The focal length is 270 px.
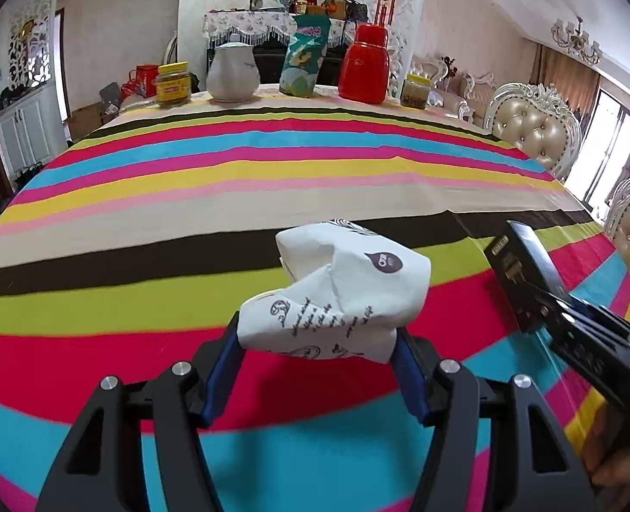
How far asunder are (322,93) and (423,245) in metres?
0.61

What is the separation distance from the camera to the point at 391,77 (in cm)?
194.8

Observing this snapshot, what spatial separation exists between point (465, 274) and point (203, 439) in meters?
0.23

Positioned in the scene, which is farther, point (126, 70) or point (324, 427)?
point (126, 70)

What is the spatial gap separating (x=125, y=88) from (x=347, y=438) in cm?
383.3

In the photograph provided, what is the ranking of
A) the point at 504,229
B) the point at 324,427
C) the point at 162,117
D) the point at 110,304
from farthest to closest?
the point at 162,117
the point at 504,229
the point at 110,304
the point at 324,427

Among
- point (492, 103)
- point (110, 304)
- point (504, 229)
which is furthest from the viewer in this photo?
point (492, 103)

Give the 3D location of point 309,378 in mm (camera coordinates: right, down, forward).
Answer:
(-3, 70, 140)

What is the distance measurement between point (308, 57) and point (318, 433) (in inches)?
27.85

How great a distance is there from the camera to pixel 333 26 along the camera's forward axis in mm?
1717

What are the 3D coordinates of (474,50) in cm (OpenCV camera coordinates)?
(235.3, -301.2, 246.9)

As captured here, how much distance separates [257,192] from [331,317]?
0.20 metres

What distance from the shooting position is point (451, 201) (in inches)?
11.73

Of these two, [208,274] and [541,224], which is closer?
[208,274]

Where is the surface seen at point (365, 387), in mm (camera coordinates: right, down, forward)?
(29, 76, 139)

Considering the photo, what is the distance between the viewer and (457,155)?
43.6 cm

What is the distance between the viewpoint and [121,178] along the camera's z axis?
0.849 feet

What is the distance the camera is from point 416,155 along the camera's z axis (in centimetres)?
38.9

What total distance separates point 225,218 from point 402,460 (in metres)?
0.23

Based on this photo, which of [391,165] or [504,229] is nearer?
[504,229]

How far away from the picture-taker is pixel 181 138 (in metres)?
0.35

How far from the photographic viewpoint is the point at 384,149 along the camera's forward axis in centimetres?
38.2

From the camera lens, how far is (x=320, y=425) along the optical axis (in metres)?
0.12
